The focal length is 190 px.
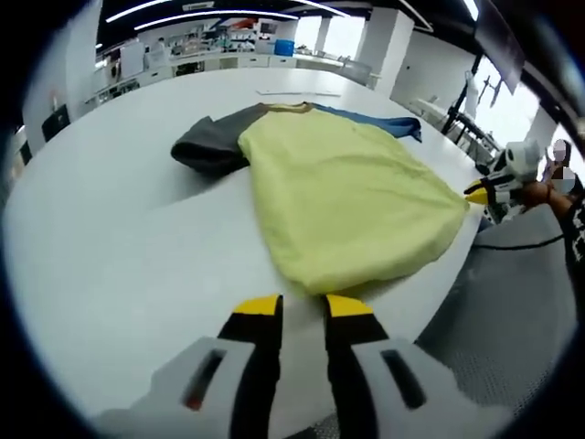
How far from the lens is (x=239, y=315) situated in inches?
3.38

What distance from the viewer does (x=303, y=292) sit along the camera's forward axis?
145 mm

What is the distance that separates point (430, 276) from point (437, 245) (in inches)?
1.71

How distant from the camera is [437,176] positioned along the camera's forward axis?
31.1 cm

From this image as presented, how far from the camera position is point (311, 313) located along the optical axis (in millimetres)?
135

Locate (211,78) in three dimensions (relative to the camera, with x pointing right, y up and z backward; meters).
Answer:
(-0.364, 0.563, -0.583)

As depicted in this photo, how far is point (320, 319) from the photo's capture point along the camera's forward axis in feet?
0.43

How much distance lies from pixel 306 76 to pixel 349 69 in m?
2.29

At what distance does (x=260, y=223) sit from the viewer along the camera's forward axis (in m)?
0.18

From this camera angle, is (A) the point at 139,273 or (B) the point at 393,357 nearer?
(B) the point at 393,357

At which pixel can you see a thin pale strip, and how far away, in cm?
[297,91], 52.2 cm

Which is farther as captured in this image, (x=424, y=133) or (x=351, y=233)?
(x=424, y=133)

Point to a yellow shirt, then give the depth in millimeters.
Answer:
[346, 192], 224 millimeters

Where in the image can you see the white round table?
[119,238]

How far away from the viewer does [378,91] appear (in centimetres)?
352.2

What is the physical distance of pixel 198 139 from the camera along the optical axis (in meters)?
0.20

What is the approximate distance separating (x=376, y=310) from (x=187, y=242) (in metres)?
0.18

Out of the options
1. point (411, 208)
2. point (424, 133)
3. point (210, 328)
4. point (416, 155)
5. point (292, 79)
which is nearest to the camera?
point (210, 328)

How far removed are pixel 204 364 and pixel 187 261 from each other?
0.11 m

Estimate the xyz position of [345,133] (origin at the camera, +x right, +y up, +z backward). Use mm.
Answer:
(88, 158, -341)
